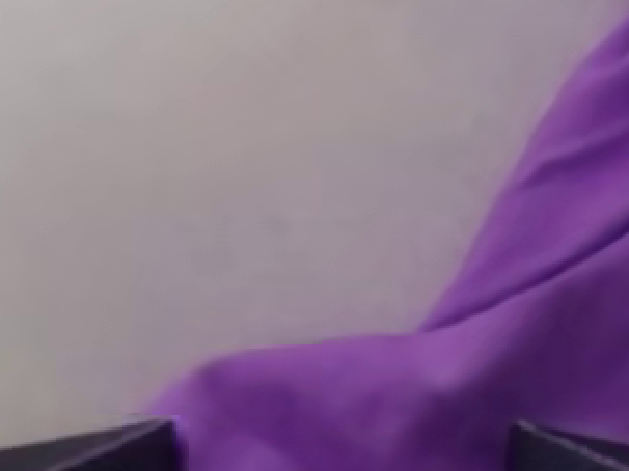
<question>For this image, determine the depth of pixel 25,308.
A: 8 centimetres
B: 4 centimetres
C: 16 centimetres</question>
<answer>C</answer>
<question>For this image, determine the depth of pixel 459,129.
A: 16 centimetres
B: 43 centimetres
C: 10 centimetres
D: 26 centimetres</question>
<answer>A</answer>
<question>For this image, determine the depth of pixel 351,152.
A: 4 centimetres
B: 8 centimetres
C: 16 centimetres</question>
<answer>C</answer>
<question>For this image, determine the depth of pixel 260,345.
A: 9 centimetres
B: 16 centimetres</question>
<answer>B</answer>
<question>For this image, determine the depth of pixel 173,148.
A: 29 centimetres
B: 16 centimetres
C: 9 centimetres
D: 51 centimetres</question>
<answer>B</answer>
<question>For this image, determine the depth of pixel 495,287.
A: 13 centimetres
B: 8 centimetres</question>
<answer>A</answer>
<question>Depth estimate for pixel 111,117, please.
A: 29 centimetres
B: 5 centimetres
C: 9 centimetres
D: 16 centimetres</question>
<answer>D</answer>
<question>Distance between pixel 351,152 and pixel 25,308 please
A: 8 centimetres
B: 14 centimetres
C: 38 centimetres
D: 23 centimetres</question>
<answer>A</answer>
